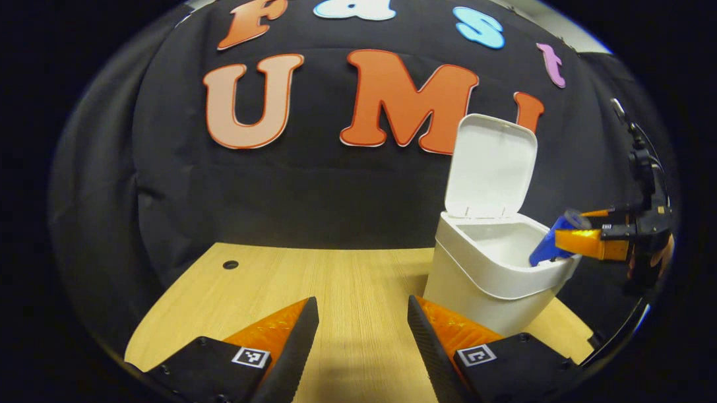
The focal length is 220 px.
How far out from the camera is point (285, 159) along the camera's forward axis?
0.514m

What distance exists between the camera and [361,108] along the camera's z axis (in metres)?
0.464

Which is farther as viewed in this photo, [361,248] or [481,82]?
[361,248]

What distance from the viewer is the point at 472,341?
0.236 ft

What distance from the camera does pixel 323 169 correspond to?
534 millimetres

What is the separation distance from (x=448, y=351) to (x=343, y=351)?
13.30 inches

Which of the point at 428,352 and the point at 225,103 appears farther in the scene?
the point at 225,103

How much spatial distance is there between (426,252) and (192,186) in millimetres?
805

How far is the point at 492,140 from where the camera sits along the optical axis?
0.918 ft

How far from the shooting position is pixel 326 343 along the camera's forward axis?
0.315 m

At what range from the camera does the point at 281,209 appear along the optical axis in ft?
1.890

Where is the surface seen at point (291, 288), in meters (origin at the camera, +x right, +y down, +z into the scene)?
(-0.168, 0.246, 0.470)

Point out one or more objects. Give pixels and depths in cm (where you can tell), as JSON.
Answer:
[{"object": "wooden desktop", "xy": [334, 285], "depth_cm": 49.9}, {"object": "can", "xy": [549, 242]}]

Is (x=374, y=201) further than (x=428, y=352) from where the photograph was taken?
Yes

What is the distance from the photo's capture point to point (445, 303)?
10.92 inches

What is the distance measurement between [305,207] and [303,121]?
26.5 cm

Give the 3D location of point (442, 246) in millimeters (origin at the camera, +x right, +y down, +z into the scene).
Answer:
(130, 77, 299)

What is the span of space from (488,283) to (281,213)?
1.782 feet
